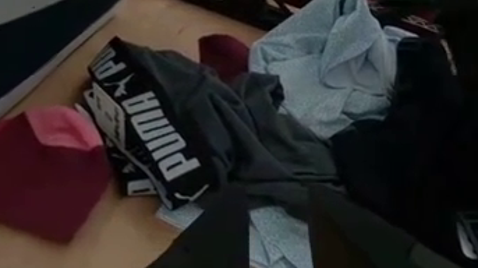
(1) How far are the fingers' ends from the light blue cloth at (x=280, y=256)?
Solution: Around 0.212 m
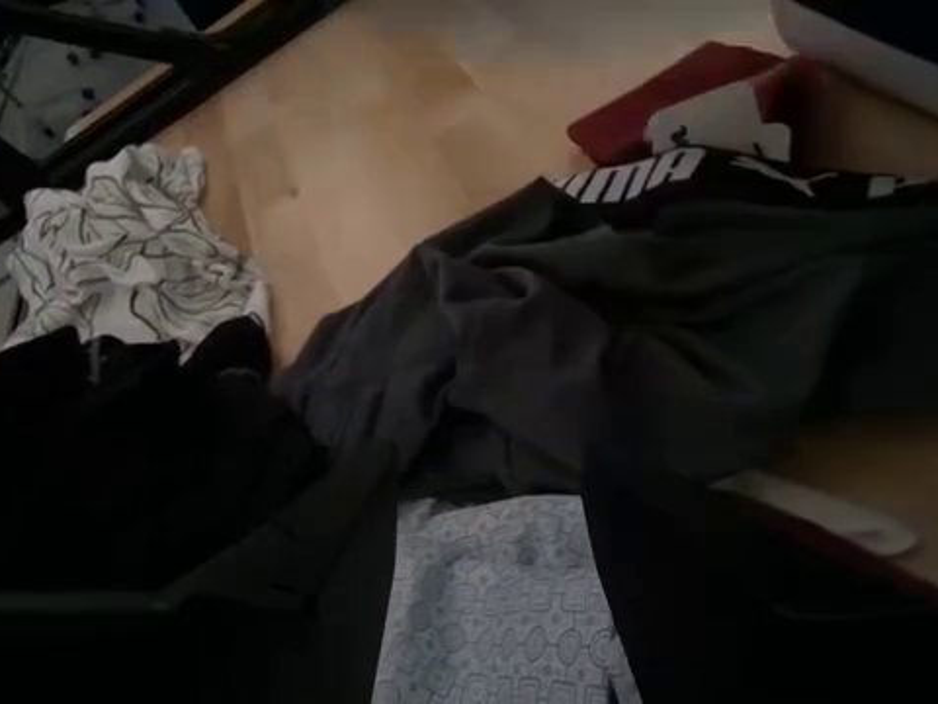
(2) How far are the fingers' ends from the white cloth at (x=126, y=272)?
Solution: Around 0.303 m
